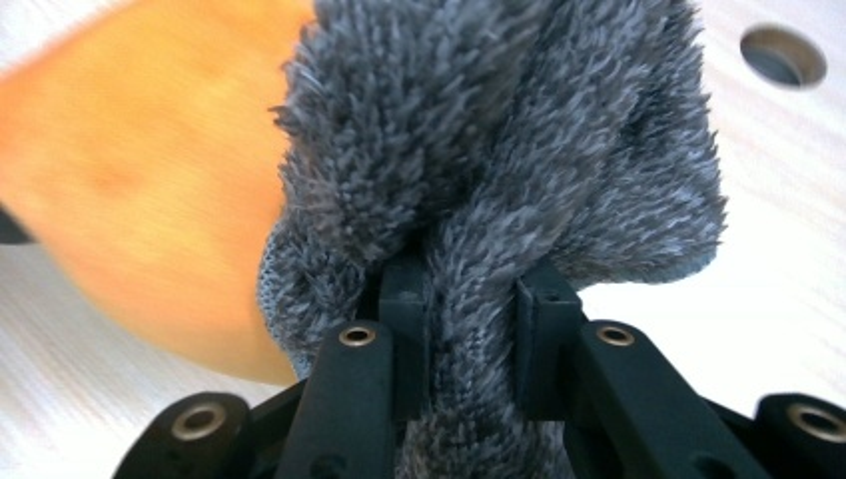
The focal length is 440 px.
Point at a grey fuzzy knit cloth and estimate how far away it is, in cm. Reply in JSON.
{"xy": [495, 122], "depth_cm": 7.7}
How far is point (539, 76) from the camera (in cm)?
7.5
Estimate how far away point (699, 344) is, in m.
0.19
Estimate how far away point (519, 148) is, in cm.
7.8
